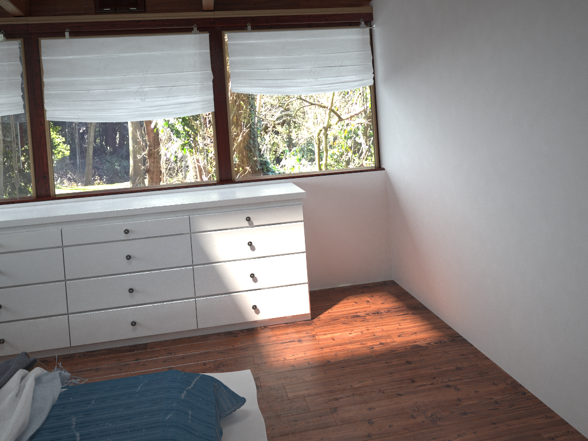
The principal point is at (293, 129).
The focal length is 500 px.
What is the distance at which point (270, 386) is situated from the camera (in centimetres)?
260

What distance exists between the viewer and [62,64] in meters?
3.69

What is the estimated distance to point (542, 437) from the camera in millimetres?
2058

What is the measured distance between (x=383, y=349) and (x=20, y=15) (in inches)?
132

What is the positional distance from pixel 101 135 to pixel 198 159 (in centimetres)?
76

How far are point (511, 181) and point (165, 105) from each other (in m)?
2.50

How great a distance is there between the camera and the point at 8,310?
120 inches

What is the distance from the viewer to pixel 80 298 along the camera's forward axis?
10.3 ft

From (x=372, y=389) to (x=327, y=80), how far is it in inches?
89.3

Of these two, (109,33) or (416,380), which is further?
(109,33)

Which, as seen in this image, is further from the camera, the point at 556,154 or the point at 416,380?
the point at 416,380

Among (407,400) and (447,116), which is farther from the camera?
(447,116)

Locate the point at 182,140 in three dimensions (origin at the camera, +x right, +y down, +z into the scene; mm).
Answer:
(-872, 89, 3931)

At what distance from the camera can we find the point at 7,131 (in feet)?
12.2

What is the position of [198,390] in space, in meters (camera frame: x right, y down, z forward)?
(-0.41, 1.12, 2.15)

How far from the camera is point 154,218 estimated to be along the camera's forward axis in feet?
10.6

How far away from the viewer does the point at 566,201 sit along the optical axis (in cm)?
205

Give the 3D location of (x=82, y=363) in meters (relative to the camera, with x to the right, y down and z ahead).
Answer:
(-1.26, 1.40, 3.00)

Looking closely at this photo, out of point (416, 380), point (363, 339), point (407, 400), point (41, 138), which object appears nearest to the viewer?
point (407, 400)

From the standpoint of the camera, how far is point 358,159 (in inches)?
165

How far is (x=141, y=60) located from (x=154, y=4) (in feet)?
1.59

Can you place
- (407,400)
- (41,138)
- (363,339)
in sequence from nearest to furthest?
(407,400)
(363,339)
(41,138)

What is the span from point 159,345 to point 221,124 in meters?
1.65
